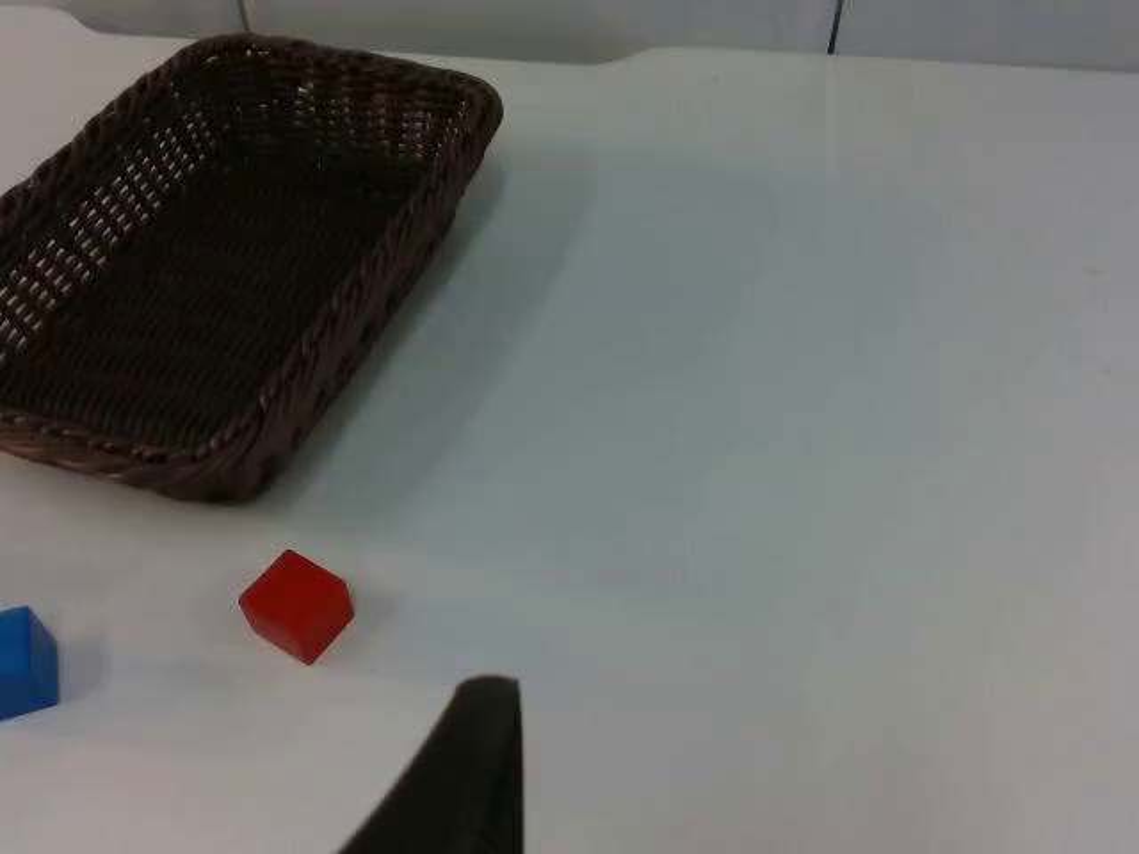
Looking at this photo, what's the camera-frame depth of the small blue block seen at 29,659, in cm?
around 40.0 cm

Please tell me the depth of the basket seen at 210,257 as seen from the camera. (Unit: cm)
around 57.9 cm

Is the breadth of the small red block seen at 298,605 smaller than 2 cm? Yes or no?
no

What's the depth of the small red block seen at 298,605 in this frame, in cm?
around 41.4 cm

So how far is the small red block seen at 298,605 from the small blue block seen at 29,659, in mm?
around 96 mm

